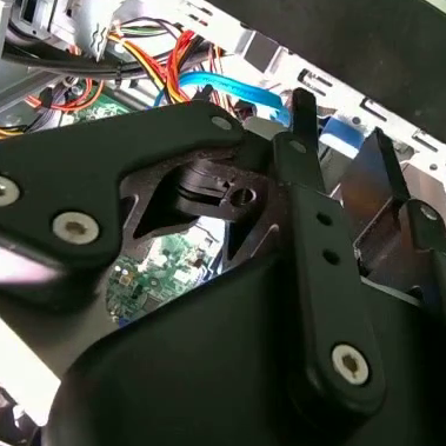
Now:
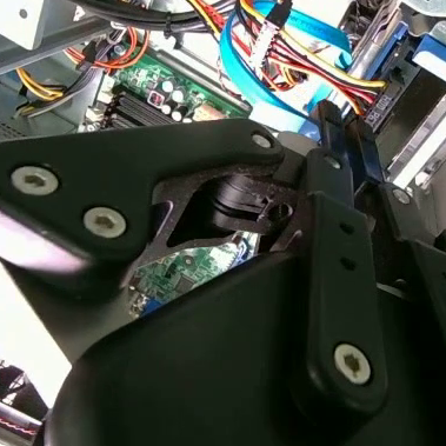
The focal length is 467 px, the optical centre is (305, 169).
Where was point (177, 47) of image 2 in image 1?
[132, 86]
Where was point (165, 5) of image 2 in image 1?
[115, 55]
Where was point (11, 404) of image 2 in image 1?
out of view
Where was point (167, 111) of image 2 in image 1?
hidden
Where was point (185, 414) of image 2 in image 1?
on the gripper
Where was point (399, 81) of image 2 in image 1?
hidden
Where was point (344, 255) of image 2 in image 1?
on the gripper
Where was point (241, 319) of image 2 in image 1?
on the gripper
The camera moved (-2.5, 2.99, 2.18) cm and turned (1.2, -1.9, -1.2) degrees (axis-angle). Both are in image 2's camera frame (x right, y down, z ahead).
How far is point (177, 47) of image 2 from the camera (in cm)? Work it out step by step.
Match in image 1: (132, 86)
Lens distortion: small
With the camera's turn undone = (132, 86) rotated by (-1.2, 1.9, 1.2) degrees = (152, 94)
Disparity in y = 94 - 47 = 47 px
Pixels from centre = 94 - 169 = -75 px
Depth = (focal length × move down - pixels from centre × move ahead) / disparity = (467 × 2.99 - (-75) × 2.18) / 47 = (1396.33 - (-163.5)) / 47 = 1559.83 / 47 = 33.2 cm
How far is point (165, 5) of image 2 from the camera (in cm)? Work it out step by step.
Match in image 1: (115, 55)
Lens distortion: small
With the camera's turn undone = (115, 55) rotated by (-1.2, 1.9, 1.2) degrees = (136, 63)
Disparity in y = 63 - 5 = 58 px
Pixels from centre = 63 - 169 = -106 px
Depth = (focal length × move down - pixels from centre × move ahead) / disparity = (467 × 2.99 - (-106) × 2.18) / 58 = (1396.33 - (-231.08)) / 58 = 1627.41 / 58 = 28.1 cm
